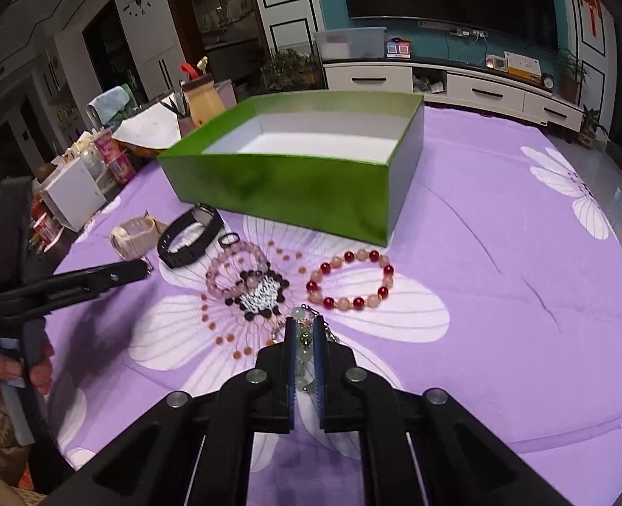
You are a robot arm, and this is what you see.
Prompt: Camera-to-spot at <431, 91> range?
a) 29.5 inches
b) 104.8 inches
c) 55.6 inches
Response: c) 55.6 inches

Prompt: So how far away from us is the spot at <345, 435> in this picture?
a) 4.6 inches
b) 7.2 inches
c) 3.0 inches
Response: a) 4.6 inches

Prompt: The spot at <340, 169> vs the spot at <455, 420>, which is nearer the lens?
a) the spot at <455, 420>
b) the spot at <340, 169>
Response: a) the spot at <455, 420>

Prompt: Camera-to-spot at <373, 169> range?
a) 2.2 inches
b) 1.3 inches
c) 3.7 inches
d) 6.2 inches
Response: d) 6.2 inches

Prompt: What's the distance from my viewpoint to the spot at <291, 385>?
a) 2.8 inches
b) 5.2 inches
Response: a) 2.8 inches

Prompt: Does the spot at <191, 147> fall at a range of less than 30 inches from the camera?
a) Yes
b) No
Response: a) Yes

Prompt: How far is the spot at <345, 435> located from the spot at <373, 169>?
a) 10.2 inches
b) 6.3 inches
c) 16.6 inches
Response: b) 6.3 inches

